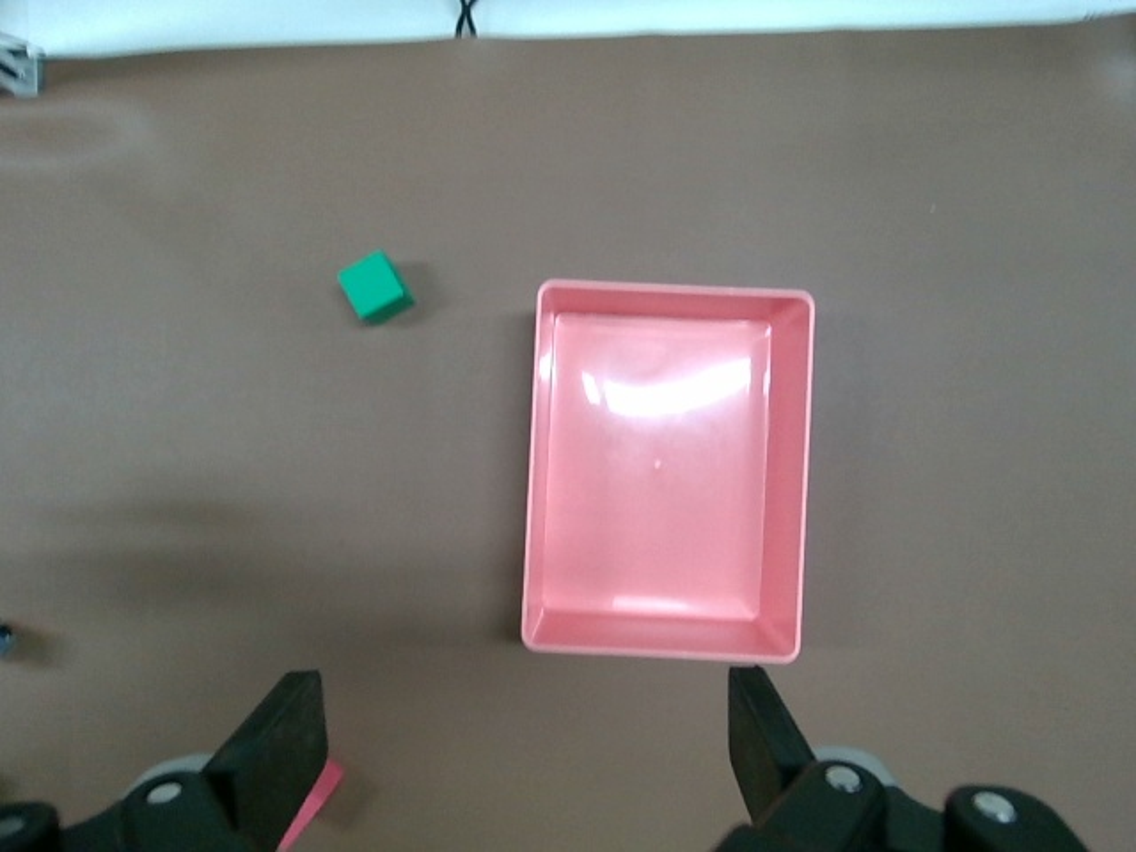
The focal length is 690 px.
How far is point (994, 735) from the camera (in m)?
0.682
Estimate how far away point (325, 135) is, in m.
0.707
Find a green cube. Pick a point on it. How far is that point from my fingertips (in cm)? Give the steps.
Where the fingertips would meet: pixel (526, 678), depth ≈ 16.4 cm
Green cube: pixel (375, 286), depth ≈ 65.3 cm
Forward = object depth − fingertip depth = 65.3 − 16.4 = 48.9 cm
Right of the fingertips ≈ -17.7 cm
Down from the fingertips ≈ -19.5 cm
Straight-line distance = √(forward² + right² + down²) = √(48.9² + (-17.7)² + (-19.5)²) = 55.5 cm
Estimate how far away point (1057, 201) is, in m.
0.689
